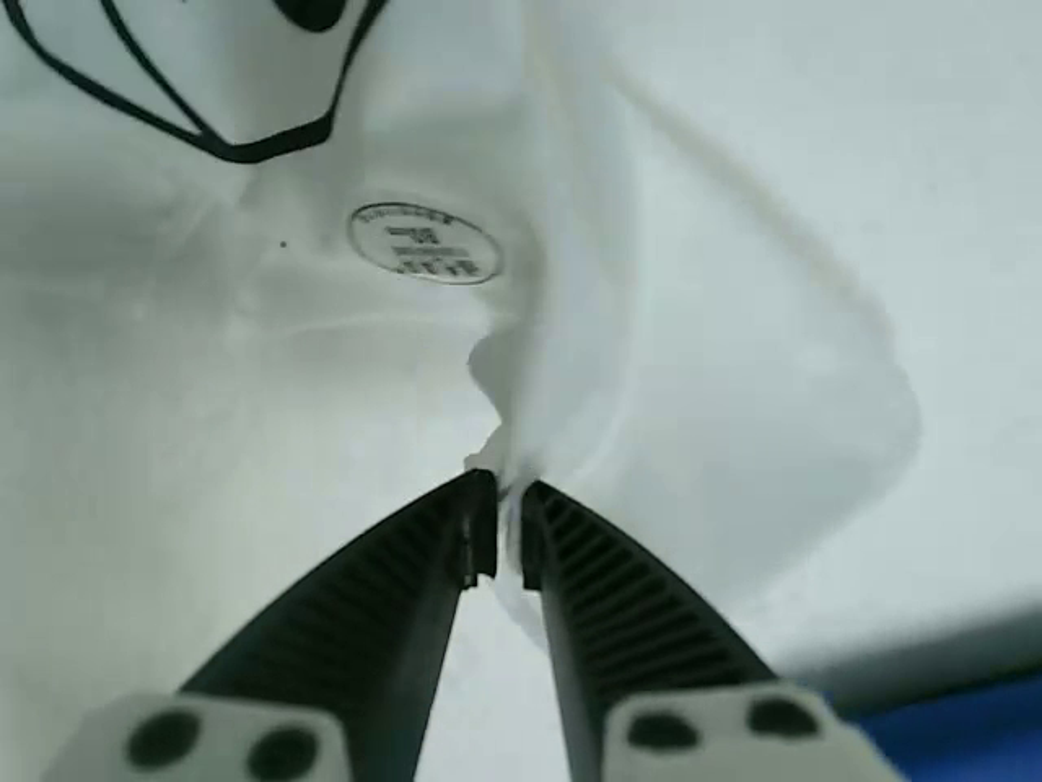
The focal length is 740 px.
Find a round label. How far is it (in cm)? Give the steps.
Position in the image: (425, 243)
Endpoints: (349, 225), (502, 259)
Apparent size = √((502 − 349)² + (259 − 225)²) = 157 px
True size ≈ 3.6 cm
Depth = focal length × true size ÷ apparent size = 740 × 3.6 ÷ 157 = 17.0 cm
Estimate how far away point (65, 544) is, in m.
0.213
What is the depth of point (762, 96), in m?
0.178
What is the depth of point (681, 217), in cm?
18.8
